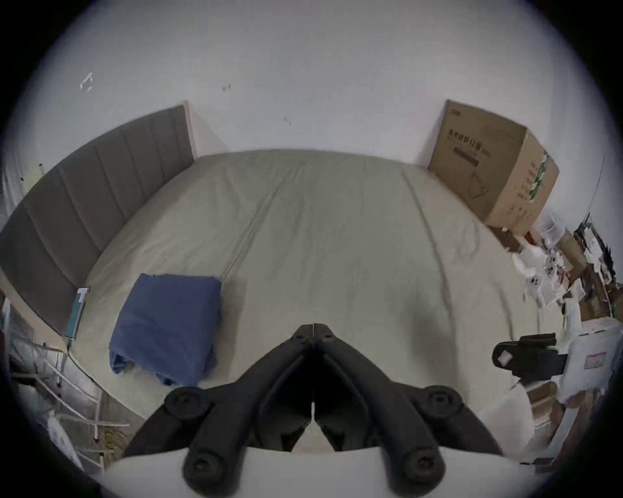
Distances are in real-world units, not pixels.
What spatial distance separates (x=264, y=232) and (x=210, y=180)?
443 mm

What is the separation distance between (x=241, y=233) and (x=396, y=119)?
1.03m

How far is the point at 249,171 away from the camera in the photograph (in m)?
0.71

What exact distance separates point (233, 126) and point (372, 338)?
1.16 m

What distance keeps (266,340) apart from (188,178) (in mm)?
804

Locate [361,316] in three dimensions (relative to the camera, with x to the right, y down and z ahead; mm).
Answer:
(86, 117, 302)

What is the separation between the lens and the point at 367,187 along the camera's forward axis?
64.3 cm

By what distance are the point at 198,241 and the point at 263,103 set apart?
0.84 m

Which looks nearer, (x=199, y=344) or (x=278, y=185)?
(x=199, y=344)

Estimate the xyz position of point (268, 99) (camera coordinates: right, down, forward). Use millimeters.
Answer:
(-230, -796, 749)

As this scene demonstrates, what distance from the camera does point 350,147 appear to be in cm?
95.5

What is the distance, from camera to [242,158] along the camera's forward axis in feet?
2.77

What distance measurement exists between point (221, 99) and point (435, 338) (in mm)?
1307

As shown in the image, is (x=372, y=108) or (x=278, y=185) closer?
(x=278, y=185)

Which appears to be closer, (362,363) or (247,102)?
(362,363)

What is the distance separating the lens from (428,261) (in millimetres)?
400

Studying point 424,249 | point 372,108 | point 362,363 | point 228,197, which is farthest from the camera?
point 372,108

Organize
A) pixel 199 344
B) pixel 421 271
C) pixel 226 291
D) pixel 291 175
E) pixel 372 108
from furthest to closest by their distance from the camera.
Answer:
pixel 372 108 > pixel 291 175 > pixel 421 271 > pixel 226 291 > pixel 199 344

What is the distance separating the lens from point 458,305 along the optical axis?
0.31 meters

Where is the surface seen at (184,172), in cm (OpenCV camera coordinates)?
(-65.1, -39.5, 74.3)

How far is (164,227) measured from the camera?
441 mm

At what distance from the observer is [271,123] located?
0.85 metres

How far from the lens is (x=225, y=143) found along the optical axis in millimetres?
908
